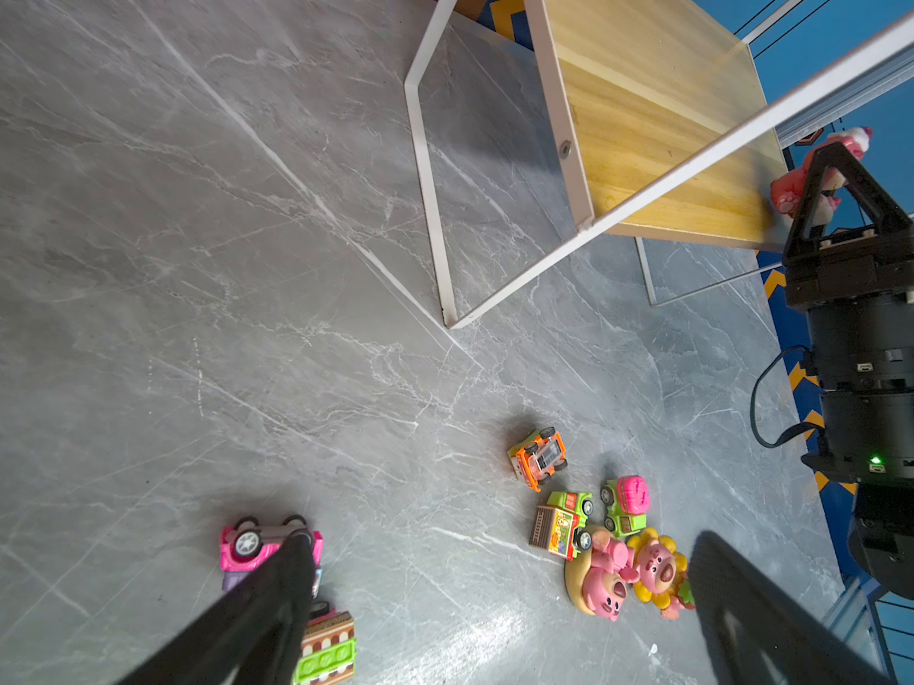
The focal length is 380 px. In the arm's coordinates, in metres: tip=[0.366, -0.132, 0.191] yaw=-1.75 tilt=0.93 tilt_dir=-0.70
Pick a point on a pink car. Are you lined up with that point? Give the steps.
Pink car: at (250, 540)
Going straight down, the gripper lands at: (338, 504)
Gap right in the image: about -0.045 m
Gap up in the image: about -0.011 m
Image right, in the arm's axes = (cos(yaw), sin(yaw)) = (cos(-1.75), sin(-1.75)) = (-0.178, -0.984)
Image up, in the arm's axes = (-sin(yaw), cos(yaw)) = (0.984, -0.178)
Move = gap right * image right + gap up * image up = -0.045 * (-0.178, -0.984) + (-0.011) * (0.984, -0.178) = (-0.003, 0.046) m
Target = tip + move = (0.366, -0.132) + (-0.003, 0.046) = (0.363, -0.086) m
Distance to move = sqrt((-0.003)^2 + 0.046^2) = 0.046 m
Lined up (within 0.02 m)? 0.046 >= 0.02, so no
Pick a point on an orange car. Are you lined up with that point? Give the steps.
Orange car: at (536, 458)
Going straight down, the gripper lands at: (338, 504)
Gap right in the image: about 0.131 m
Gap up in the image: about 0.025 m
Image right, in the arm's axes = (cos(yaw), sin(yaw)) = (cos(-1.75), sin(-1.75)) = (-0.178, -0.984)
Image up, in the arm's axes = (-sin(yaw), cos(yaw)) = (0.984, -0.178)
Move = gap right * image right + gap up * image up = 0.131 * (-0.178, -0.984) + 0.025 * (0.984, -0.178) = (0.001, -0.133) m
Target = tip + move = (0.366, -0.132) + (0.001, -0.133) = (0.367, -0.265) m
Distance to move = sqrt(0.001^2 + (-0.133)^2) = 0.133 m
Lined up (within 0.02 m)? 0.133 >= 0.02, so no
